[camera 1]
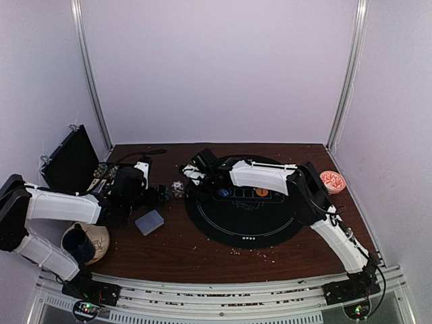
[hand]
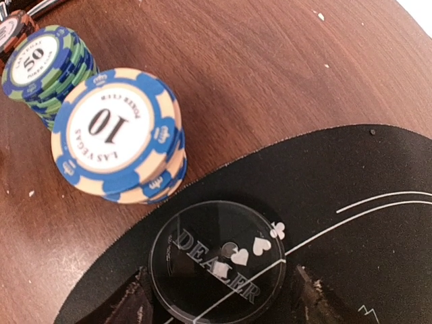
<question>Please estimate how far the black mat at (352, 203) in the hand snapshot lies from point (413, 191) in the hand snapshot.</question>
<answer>6.0cm</answer>
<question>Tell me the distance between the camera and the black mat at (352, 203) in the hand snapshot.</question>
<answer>11.1cm</answer>
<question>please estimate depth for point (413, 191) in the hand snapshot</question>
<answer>11.7cm</answer>
